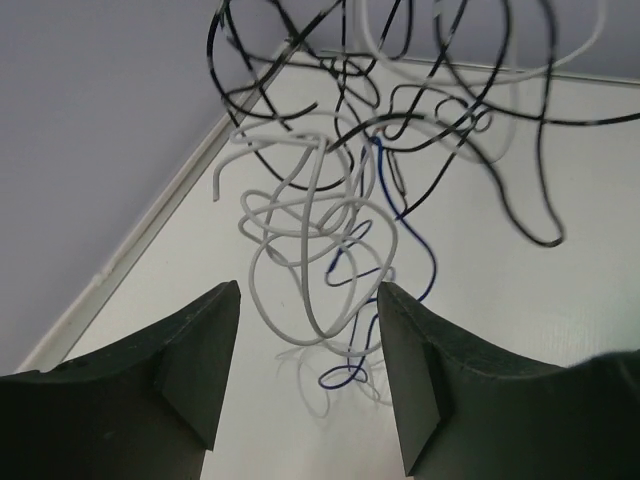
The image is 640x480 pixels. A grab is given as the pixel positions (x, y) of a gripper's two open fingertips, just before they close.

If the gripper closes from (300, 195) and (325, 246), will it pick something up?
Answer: Yes

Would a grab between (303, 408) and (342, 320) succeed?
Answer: No

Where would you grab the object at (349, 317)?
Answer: [[276, 299], [327, 207]]

